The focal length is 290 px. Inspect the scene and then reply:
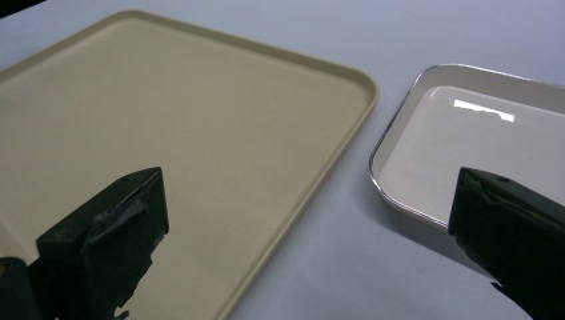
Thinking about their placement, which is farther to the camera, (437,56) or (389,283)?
(437,56)

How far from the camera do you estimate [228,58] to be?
0.999ft

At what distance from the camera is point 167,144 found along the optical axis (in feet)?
0.78

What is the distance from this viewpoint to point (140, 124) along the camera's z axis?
0.839 feet

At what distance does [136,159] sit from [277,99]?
12.7 centimetres

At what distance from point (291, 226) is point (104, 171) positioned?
0.516 feet

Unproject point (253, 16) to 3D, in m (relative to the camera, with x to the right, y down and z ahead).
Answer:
(-0.036, -0.182, 0.367)

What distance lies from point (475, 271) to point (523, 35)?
0.853 ft

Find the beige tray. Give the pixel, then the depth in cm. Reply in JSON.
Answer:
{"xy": [165, 106], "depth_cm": 26.8}

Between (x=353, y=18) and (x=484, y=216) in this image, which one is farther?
(x=353, y=18)

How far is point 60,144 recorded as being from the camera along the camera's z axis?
25.1cm

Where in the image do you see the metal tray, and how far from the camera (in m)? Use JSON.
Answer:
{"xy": [480, 140], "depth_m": 0.208}

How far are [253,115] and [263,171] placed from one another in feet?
0.20

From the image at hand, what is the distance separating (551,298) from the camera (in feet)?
0.20

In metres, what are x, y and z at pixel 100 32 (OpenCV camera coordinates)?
(-0.240, -0.168, 0.380)

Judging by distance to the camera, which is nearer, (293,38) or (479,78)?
(479,78)

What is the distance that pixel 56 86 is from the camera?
31.1 cm

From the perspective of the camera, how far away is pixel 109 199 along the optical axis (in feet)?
0.22

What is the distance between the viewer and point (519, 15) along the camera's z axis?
0.31 m
